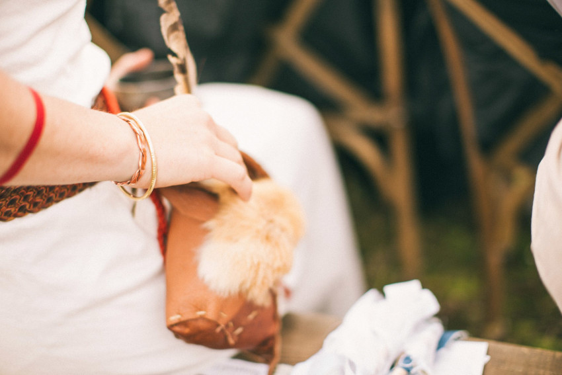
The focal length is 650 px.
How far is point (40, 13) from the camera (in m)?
0.52
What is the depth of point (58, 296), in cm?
54.4
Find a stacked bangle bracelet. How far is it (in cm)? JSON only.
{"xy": [142, 155], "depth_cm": 49.9}
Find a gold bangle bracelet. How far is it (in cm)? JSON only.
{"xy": [151, 151], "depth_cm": 50.1}
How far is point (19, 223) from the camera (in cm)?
51.6
